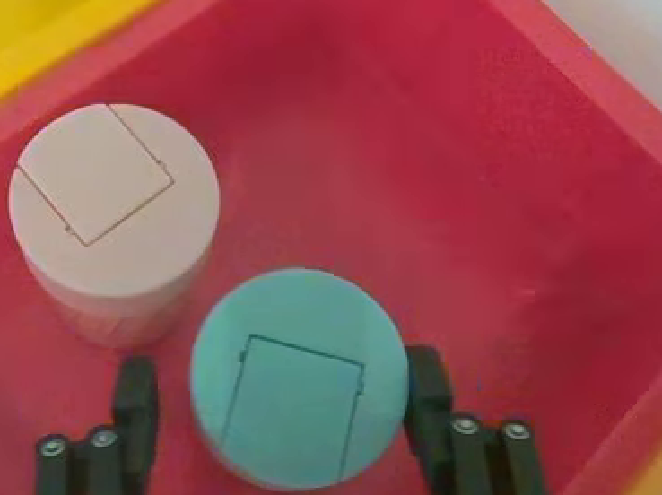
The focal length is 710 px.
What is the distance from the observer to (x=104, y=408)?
0.731 feet

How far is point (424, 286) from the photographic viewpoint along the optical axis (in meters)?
0.266

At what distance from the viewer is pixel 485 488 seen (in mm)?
142

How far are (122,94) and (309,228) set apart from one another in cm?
8.8

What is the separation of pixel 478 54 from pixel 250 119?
85mm

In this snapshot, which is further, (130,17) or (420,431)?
(130,17)

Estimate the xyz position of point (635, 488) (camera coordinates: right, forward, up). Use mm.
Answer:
(76, 186, -61)

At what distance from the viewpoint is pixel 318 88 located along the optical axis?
0.279 metres

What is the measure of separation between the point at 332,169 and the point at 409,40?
0.054 meters

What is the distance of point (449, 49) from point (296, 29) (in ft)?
0.187

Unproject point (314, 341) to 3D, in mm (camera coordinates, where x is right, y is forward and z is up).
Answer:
(-4, 167, -22)

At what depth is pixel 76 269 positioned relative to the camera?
0.155m

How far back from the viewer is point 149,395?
0.157m

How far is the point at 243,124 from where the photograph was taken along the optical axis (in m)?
0.266

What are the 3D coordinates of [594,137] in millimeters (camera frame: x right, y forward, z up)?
(83, 233, 35)

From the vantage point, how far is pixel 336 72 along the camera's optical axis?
0.928 ft

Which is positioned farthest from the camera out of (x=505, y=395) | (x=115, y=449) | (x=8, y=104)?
(x=505, y=395)

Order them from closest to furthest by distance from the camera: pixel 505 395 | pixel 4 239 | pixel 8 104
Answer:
1. pixel 8 104
2. pixel 4 239
3. pixel 505 395

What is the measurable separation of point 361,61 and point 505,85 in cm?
6.3

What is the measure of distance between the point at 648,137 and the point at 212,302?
0.148m

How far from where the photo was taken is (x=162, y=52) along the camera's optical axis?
20.1 centimetres

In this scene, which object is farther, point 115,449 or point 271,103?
point 271,103

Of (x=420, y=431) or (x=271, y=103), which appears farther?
(x=271, y=103)
